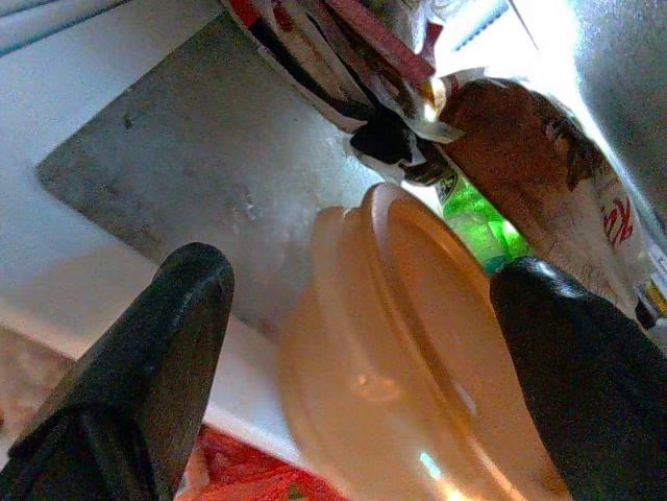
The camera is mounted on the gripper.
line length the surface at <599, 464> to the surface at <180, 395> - 7 cm.
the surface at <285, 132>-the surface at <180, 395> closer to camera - The surface at <180, 395>.
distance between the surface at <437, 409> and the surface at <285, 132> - 17 cm.
